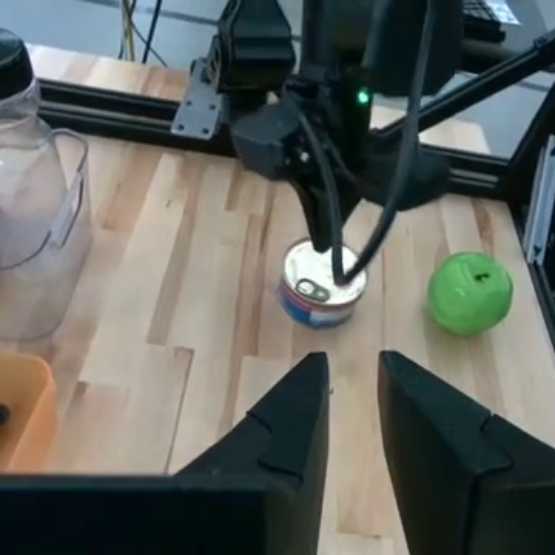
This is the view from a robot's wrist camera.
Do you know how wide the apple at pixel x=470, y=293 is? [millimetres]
I'd say 79 mm.

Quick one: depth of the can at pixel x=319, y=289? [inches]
The can at pixel x=319, y=289 sits about 18.3 in away.

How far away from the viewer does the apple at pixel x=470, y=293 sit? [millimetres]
Around 463 mm.

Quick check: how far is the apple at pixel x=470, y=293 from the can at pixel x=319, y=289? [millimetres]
It comes to 140 mm.

